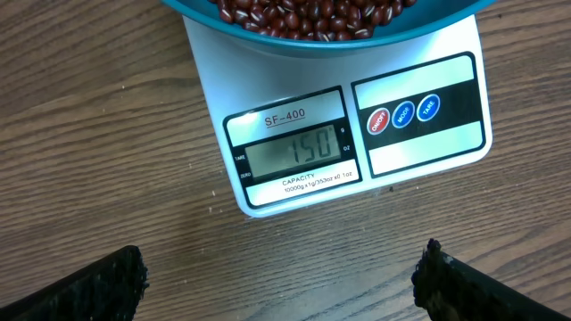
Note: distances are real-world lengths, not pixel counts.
the spot at column 338, row 95 distance from the spot at column 304, row 207:
3 in
the spot at column 304, row 207 z distance from camera:
7 in
the spot at column 175, row 102 depth value:
7 in
the spot at column 173, row 152 camera distance:
7 in
